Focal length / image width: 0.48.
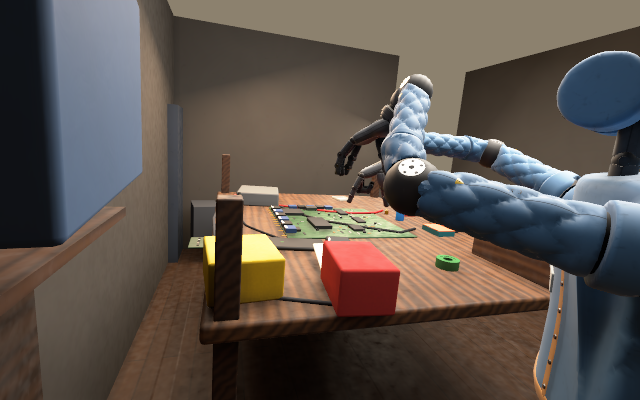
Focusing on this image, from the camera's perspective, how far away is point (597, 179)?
53.0cm

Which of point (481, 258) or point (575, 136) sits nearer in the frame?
point (481, 258)

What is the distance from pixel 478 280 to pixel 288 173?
8.315ft

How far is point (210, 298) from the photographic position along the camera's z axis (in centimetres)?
79.7

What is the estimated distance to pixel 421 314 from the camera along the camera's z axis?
2.935ft

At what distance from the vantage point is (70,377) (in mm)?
1043

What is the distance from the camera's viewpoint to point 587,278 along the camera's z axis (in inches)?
15.26

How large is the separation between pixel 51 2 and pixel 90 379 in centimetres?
153.3

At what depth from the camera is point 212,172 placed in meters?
3.20

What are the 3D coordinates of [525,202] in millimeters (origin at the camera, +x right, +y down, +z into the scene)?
(258, 3, 399)

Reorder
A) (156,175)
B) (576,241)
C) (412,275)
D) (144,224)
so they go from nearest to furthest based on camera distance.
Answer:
(576,241) → (412,275) → (144,224) → (156,175)

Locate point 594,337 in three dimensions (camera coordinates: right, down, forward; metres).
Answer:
(0.408, 0.204, 0.472)

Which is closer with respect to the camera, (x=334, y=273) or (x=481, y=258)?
(x=334, y=273)

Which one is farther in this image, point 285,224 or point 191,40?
point 191,40

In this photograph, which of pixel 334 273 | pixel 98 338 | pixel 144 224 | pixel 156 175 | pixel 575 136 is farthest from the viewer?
pixel 575 136

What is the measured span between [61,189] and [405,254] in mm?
1321

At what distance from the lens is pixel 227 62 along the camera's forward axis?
10.009 feet

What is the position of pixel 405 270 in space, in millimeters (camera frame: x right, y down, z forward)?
(313, 258, 1163)

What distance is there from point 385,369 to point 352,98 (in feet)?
8.78

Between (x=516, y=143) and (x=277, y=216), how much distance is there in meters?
2.83

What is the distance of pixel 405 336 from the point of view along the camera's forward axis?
2.04 metres

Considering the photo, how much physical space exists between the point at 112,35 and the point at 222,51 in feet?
10.48

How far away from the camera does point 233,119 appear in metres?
3.16
